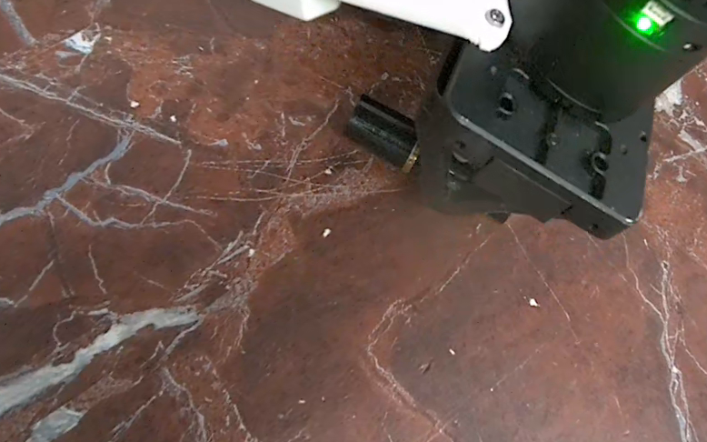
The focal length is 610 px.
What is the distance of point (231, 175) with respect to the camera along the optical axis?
0.878 ft

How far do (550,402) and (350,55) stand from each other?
0.174 meters

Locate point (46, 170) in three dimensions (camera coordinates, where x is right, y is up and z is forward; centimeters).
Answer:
(-11.2, 2.0, 25.6)

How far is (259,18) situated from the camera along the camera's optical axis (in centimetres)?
28.8

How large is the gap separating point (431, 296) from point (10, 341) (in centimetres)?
15.1

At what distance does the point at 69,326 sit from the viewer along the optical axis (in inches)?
9.62

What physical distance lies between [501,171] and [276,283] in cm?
12.2

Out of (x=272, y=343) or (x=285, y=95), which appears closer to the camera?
(x=272, y=343)

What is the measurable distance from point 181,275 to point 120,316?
2.4 centimetres

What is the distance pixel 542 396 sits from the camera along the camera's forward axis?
0.265 meters

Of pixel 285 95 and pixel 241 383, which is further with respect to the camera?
pixel 285 95

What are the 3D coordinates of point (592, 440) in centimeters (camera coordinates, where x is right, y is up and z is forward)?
(10.6, -8.9, 26.4)

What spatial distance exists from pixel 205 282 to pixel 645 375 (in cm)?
19.8

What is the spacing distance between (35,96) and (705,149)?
1.073 feet

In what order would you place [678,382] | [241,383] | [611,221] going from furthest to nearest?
1. [678,382]
2. [241,383]
3. [611,221]

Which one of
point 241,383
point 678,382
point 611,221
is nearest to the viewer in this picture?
point 611,221

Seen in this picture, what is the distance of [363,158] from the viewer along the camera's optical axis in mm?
279

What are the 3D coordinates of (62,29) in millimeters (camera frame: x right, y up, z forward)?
(-116, 76, 271)

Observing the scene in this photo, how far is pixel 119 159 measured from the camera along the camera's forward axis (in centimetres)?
26.2

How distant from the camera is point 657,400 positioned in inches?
10.79

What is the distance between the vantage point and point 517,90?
0.543ft

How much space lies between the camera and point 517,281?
27.7 cm
